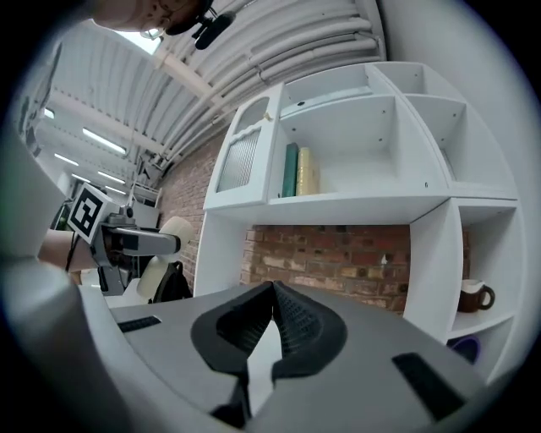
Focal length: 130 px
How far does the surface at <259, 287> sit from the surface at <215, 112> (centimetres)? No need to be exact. 190 centimetres
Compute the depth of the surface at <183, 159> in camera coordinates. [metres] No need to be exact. 2.24 metres
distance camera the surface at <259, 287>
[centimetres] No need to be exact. 10 centimetres
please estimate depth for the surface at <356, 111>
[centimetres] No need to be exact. 31 centimetres
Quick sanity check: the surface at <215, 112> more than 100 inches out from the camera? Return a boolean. false
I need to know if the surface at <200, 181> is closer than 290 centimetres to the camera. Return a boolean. true
